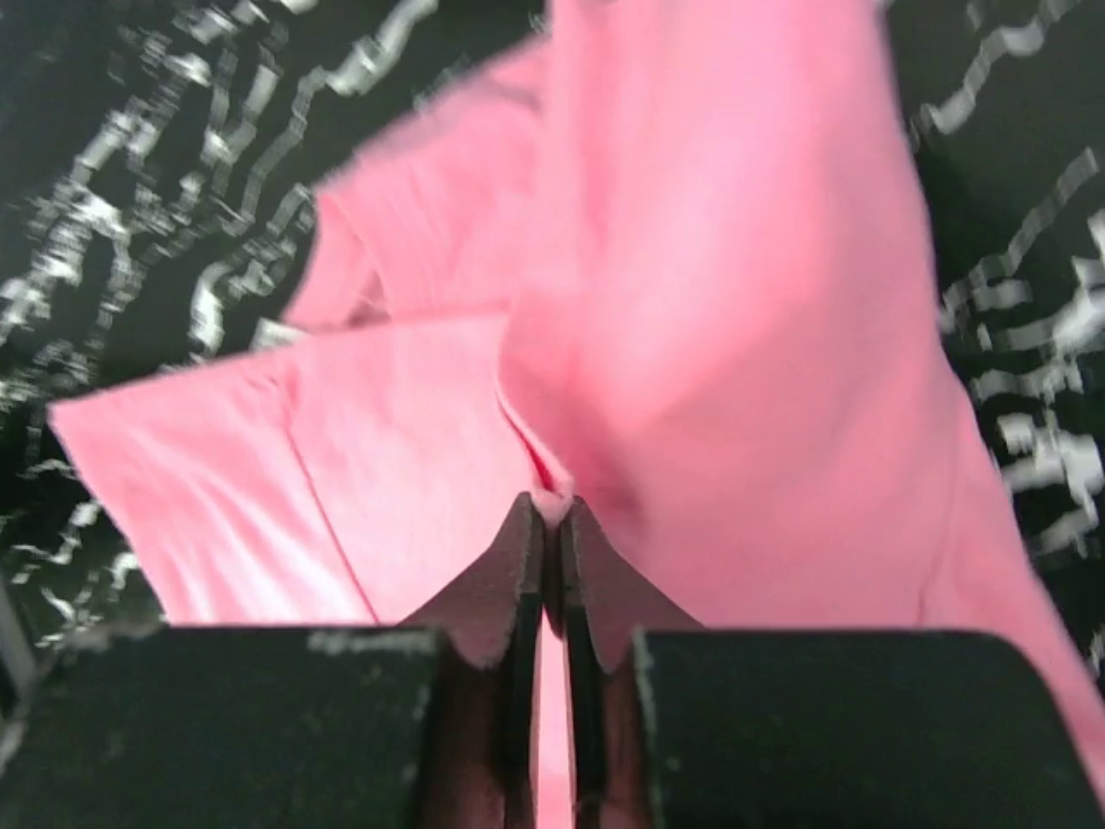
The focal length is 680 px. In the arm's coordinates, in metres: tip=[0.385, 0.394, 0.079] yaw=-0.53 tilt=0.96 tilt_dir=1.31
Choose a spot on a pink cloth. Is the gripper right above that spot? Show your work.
Pink cloth: at (634, 268)
Going straight down, the gripper lands at: (627, 491)
Gap right in the image ≈ 0.013 m
Gap up in the image ≈ 0.060 m
Image right, in the arm's axes = (cos(yaw), sin(yaw)) = (cos(-0.53), sin(-0.53)) = (0.863, -0.506)
Image up, in the arm's axes = (-sin(yaw), cos(yaw)) = (0.506, 0.863)
Move = gap right × image right + gap up × image up = 0.013 × (0.863, -0.506) + 0.060 × (0.506, 0.863) = (0.042, 0.045) m
Goal = tip + move = (0.385, 0.394) + (0.042, 0.045) = (0.427, 0.439) m
Length of the move = √(0.042² + 0.045²) = 0.062 m
Lined up (within 0.02 m)? 0.062 ≥ 0.02, so no
